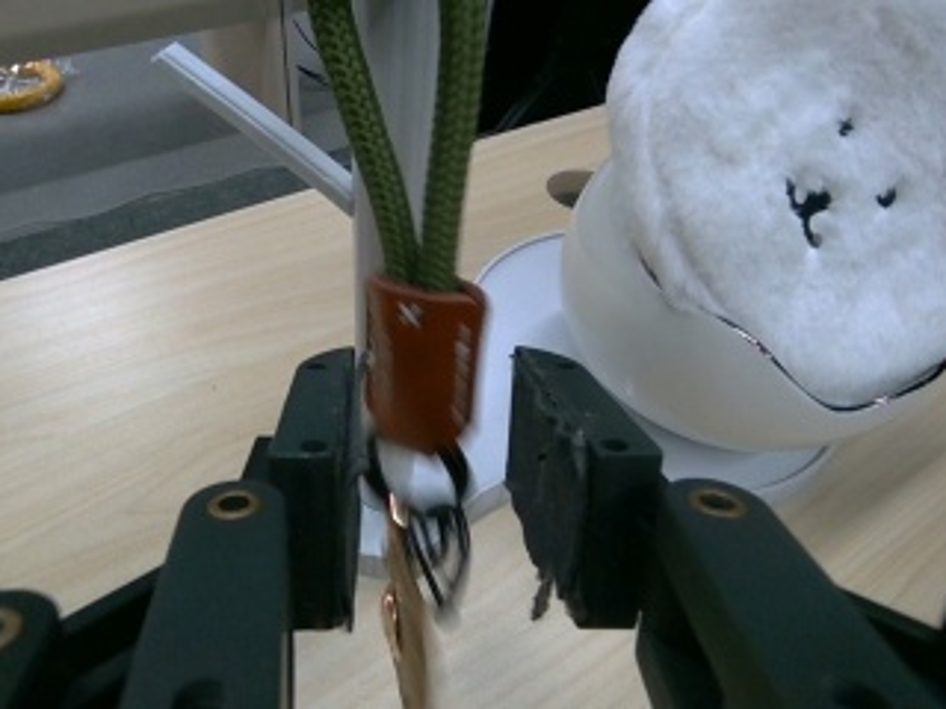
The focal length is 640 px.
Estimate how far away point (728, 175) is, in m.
0.18
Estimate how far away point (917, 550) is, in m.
0.24
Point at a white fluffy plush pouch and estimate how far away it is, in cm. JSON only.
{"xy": [814, 110], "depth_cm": 19.0}
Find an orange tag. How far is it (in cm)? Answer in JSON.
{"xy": [424, 323], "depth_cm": 9.3}
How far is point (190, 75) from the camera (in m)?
0.14
